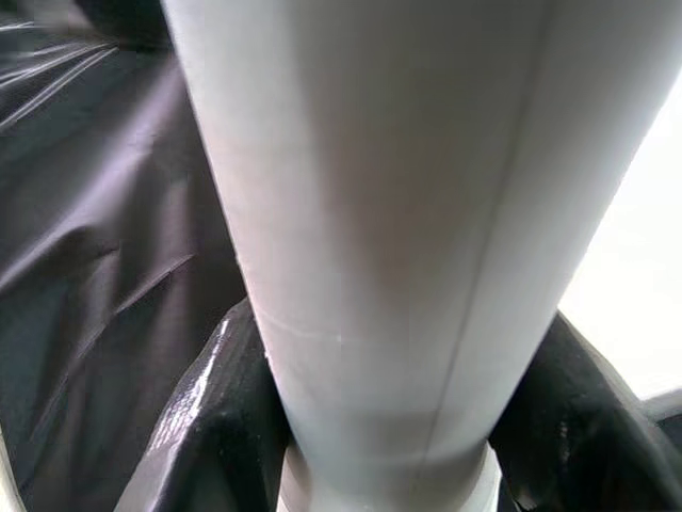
Checking: how far is the surface at (290, 339) from my camera right now, in millimetres? A rough figure will do. Answer in JSON.
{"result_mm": 57}

what depth is the surface at (486, 225) at
[millimetres] A rough figure will do. Answer in JSON.
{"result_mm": 51}

What distance is the surface at (392, 56) from the camera at, in millimetres? A rough figure will do. Answer in JSON.
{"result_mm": 41}

If I drew a straight line from the surface at (486, 225) to the surface at (392, 56), how long would it be, in millimetres? A rough figure will do. Answer in JSON.
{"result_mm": 22}

Give the depth of the surface at (391, 472) relative to the camera. [millimetres] A rough figure will do. Answer in JSON.
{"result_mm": 64}

Depth to the surface at (388, 477), please. [millimetres] A rough figure will do. Answer in JSON.
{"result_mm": 65}

Range to the surface at (490, 435), in millimetres? A rough figure will do. Answer in JSON.
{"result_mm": 68}

